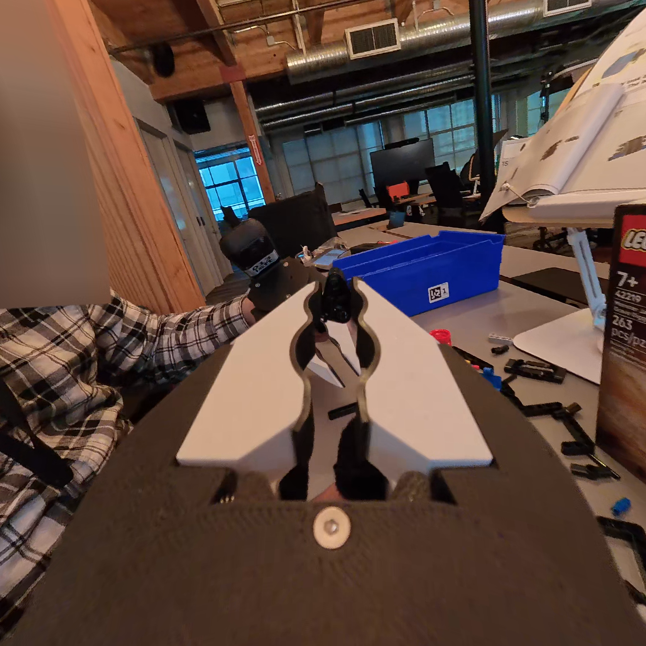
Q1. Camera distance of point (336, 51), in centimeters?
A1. approx. 394.0 cm

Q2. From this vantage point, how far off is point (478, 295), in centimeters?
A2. approx. 58.3 cm

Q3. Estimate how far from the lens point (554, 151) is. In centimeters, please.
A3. approx. 32.7 cm

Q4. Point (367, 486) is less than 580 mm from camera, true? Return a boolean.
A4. true

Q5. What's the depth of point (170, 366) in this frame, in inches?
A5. approx. 18.0 in

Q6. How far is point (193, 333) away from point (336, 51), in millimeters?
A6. approx. 5006 mm

